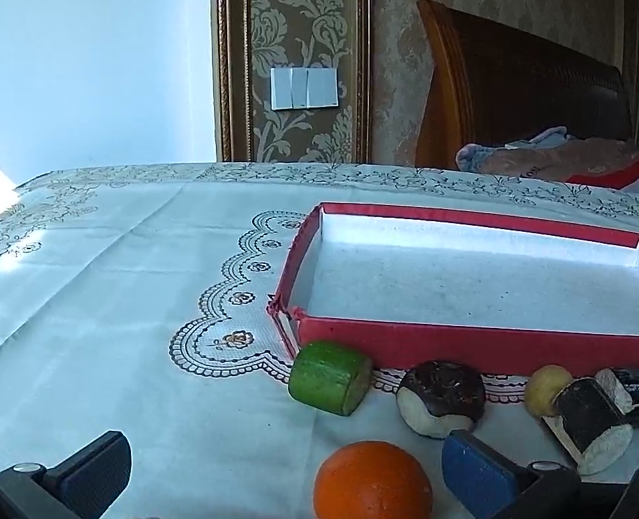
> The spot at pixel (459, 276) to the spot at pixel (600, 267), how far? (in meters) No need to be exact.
0.15 meters.
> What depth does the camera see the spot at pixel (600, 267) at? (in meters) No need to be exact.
0.41 meters.
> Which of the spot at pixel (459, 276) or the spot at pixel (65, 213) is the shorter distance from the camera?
The spot at pixel (459, 276).
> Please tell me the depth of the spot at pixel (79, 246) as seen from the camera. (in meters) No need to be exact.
0.42 meters.
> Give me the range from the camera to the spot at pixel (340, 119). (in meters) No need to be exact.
1.13 meters.
